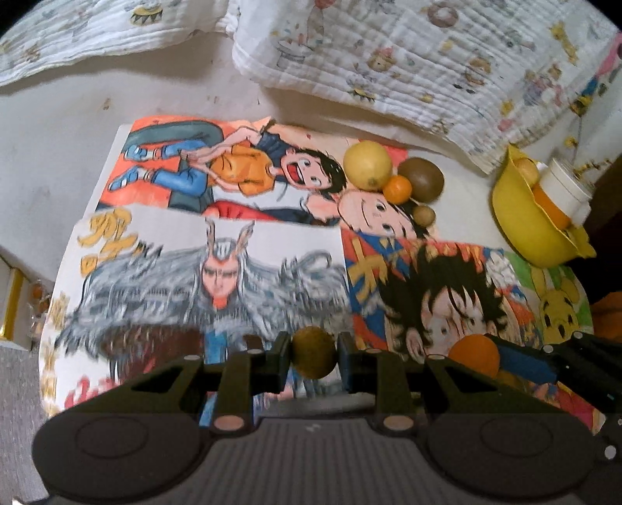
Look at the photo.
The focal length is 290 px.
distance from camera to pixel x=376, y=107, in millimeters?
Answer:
Close to 286 mm.
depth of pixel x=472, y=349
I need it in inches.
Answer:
Pixel x=472, y=349 sits about 5.5 in away.
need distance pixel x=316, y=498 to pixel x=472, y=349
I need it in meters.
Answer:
Close to 0.135 m.
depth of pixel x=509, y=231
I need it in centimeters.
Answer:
About 36.0 cm from the camera.
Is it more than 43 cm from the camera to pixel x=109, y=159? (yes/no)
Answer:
No
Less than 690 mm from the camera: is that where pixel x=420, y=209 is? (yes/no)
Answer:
Yes
